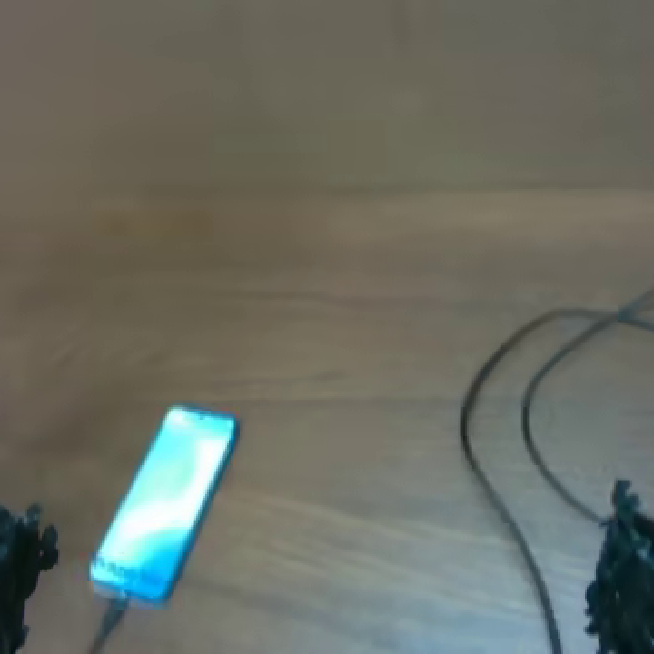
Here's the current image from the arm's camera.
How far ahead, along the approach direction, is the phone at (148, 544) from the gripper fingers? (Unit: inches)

11.2 in.

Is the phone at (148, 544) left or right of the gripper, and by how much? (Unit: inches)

Left: 5.6 in.

